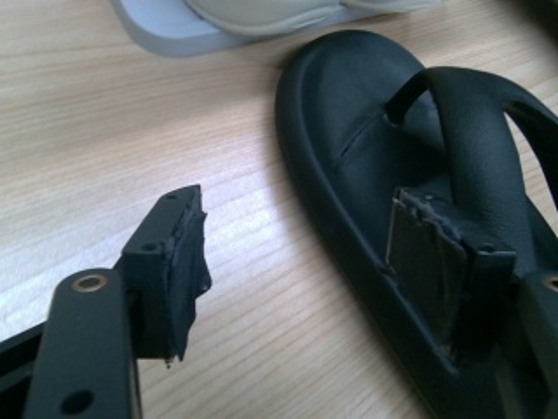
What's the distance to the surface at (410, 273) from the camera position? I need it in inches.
It's roughly 3.7 inches from the lens.
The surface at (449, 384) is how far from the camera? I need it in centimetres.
I'd estimate 14.1 centimetres.
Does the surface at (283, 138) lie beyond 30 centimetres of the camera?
nope
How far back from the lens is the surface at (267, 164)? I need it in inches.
Depth: 7.1 inches.
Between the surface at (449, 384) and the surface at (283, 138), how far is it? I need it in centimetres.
Around 12.1 centimetres, point to point.
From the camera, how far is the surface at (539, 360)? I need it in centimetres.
That's 6.0 centimetres.
